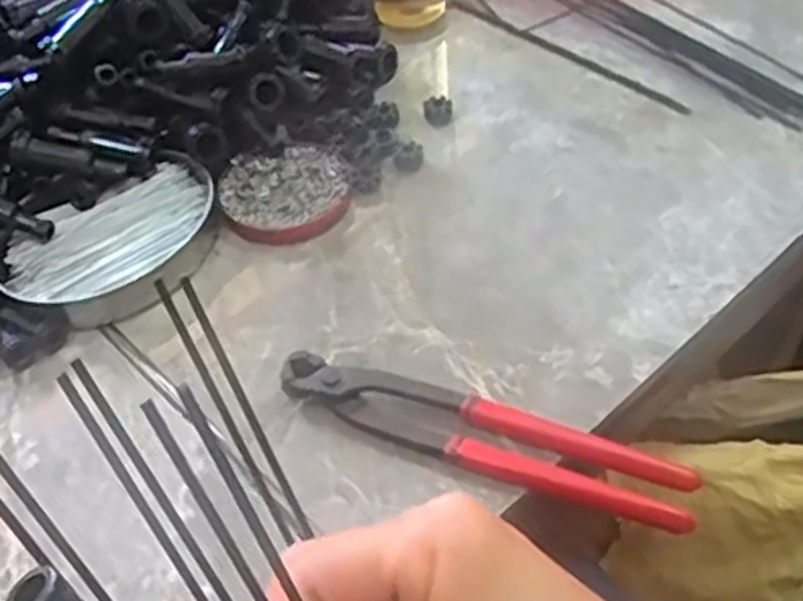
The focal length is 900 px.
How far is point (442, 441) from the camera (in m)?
0.421
